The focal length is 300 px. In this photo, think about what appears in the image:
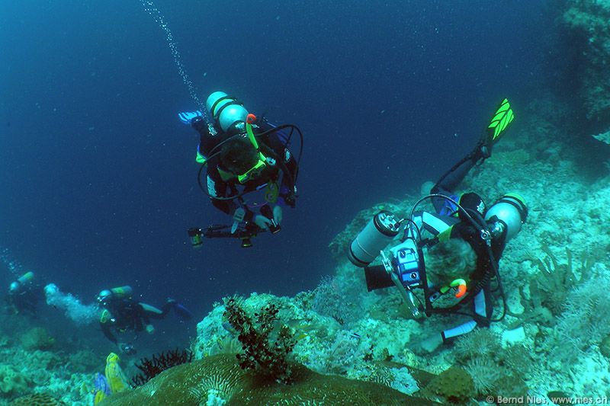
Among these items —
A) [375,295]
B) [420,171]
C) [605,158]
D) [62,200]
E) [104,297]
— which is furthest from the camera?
[62,200]

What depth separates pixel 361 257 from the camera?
4.32 meters

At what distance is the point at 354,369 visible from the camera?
2.90 metres

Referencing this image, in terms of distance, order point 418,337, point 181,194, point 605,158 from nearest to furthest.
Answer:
point 418,337
point 605,158
point 181,194

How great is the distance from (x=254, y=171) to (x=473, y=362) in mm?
3355

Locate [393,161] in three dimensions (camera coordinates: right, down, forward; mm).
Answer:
(7983, -3802, 27531)

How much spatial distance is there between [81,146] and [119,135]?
11.7 m

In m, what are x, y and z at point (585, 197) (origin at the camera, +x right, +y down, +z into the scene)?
(5.50, -0.10, 5.96)

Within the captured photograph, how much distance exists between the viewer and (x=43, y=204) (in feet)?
168

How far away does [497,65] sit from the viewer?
30.4 meters

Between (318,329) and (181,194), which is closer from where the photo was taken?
(318,329)

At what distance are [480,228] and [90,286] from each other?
36.6 metres

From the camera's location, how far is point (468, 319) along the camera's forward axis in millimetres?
3984

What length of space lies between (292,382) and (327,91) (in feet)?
118

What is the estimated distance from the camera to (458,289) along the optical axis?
321 centimetres

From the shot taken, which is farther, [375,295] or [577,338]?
[375,295]

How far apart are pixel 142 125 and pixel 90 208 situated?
14.3 m

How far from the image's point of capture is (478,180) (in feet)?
28.2

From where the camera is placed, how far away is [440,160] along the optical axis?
24.7 m

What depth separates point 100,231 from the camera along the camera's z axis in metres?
38.1

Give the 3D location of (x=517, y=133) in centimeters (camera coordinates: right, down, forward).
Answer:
(904, -295, 1292)

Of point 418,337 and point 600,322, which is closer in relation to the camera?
point 600,322

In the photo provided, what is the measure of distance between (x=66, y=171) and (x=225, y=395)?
61690 mm
